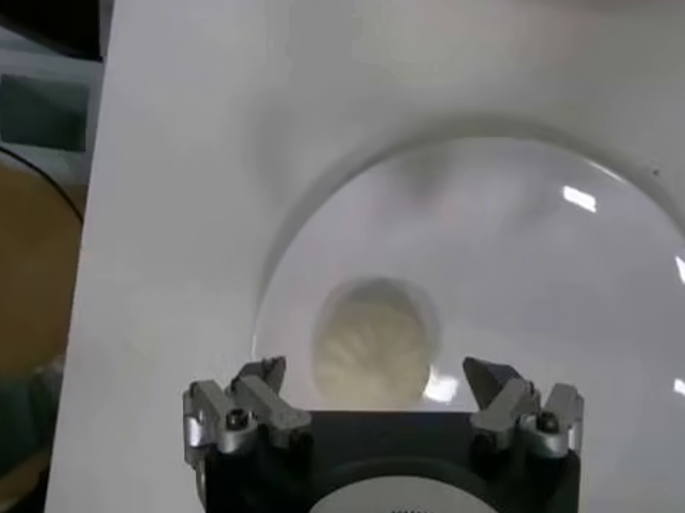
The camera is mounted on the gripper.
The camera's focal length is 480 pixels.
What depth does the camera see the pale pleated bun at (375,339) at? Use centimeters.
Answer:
28.2 cm
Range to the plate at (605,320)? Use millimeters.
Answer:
318 mm
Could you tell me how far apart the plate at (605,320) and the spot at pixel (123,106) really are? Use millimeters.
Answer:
373 mm
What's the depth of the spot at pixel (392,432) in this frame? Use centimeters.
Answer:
15.3 cm
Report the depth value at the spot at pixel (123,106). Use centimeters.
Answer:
34.7 cm
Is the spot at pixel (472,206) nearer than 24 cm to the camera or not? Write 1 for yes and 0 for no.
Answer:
0
